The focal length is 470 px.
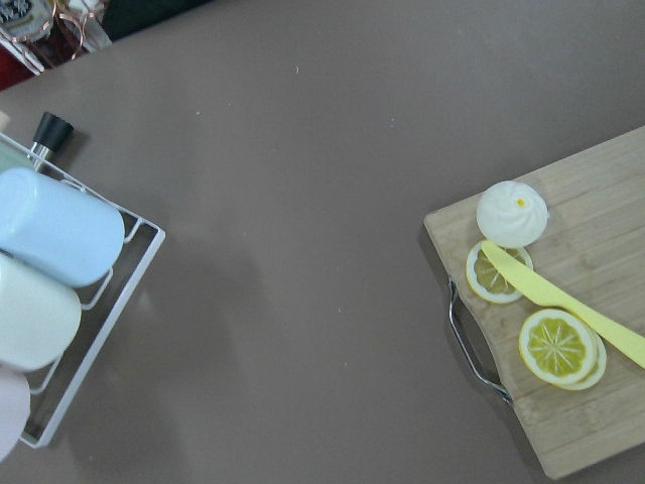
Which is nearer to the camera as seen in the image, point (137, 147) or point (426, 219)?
point (426, 219)

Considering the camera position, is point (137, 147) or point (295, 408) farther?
point (137, 147)

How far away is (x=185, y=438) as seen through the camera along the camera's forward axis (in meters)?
0.427

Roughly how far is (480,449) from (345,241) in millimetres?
218

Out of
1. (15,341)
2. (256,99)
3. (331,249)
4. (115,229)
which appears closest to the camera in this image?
(15,341)

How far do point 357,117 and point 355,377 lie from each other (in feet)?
0.870

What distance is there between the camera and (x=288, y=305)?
1.476ft

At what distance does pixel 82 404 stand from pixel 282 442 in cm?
19.8

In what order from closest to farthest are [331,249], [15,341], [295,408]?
[15,341]
[295,408]
[331,249]

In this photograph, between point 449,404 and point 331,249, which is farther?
point 331,249

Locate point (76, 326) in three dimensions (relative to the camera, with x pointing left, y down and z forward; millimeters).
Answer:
(202, 67, 383)

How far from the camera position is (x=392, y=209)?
0.464 m

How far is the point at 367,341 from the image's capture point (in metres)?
0.432

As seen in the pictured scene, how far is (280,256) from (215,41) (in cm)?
27.2

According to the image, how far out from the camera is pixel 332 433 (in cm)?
41.4

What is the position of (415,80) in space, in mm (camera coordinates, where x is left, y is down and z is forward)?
(-99, -176, 501)

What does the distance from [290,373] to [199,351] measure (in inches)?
3.60

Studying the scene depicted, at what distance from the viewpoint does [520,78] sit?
48.8 centimetres

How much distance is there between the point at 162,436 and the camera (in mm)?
430

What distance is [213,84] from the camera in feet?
1.730

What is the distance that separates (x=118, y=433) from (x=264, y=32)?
44.9 centimetres

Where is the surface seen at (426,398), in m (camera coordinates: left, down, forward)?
(-0.091, 0.135, 0.413)

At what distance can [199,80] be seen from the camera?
531mm
